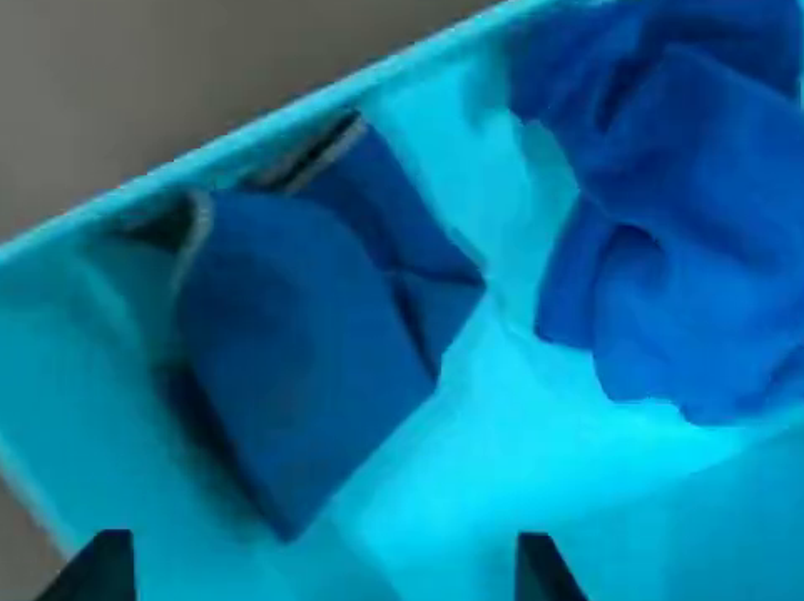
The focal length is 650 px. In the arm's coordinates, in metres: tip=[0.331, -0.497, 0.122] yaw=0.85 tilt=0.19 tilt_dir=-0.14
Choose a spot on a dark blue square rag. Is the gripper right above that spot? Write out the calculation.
Dark blue square rag: at (722, 267)
Spot straight below the gripper: (320, 404)
Gap right in the picture ≈ 0.132 m
Gap up in the picture ≈ 0.052 m
Picture right, in the arm's axes = (cos(yaw), sin(yaw)) = (cos(0.85), sin(0.85)) = (0.660, 0.751)
Picture up, in the arm's axes = (-sin(yaw), cos(yaw)) = (-0.751, 0.660)
Move = gap right · picture right + gap up · picture up = 0.132 · (0.660, 0.751) + 0.052 · (-0.751, 0.660) = (0.048, 0.133) m
Target = tip + move = (0.331, -0.497) + (0.048, 0.133) = (0.379, -0.364) m
Length of the move = √(0.048² + 0.133²) = 0.141 m
Lined up (within 0.02 m)? 0.141 ≥ 0.02, so no
